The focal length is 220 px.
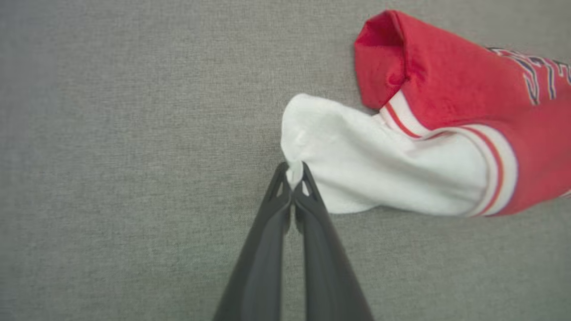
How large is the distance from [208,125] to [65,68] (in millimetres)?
120

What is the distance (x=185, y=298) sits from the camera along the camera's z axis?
12.8cm

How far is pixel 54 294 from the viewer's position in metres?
0.122

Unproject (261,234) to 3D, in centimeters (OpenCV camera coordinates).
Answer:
(-0.7, 2.5, 6.5)

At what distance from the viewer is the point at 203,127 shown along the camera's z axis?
150mm

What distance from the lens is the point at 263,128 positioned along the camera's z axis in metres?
0.152

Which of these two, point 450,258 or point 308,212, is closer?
point 308,212

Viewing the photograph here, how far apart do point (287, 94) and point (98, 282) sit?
171 millimetres

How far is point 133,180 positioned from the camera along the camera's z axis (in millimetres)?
139

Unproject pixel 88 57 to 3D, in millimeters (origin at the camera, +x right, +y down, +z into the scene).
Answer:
(-149, -72, 157)

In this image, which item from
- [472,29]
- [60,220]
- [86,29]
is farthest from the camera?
[472,29]

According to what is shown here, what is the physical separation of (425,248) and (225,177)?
0.143 m

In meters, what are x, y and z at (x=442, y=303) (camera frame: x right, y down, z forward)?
(0.105, 0.102, 0.140)

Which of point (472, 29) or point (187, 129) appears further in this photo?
point (472, 29)

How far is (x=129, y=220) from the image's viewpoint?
13.4 centimetres

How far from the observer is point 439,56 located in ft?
0.449

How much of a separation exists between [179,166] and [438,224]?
0.594ft

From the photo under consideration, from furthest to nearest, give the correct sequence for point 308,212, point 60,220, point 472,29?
point 472,29 → point 60,220 → point 308,212

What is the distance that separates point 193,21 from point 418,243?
23.4cm

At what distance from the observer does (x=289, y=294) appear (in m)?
0.130

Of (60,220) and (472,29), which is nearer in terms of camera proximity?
(60,220)

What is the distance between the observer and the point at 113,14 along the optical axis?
169 mm

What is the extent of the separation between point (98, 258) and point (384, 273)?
18.1cm
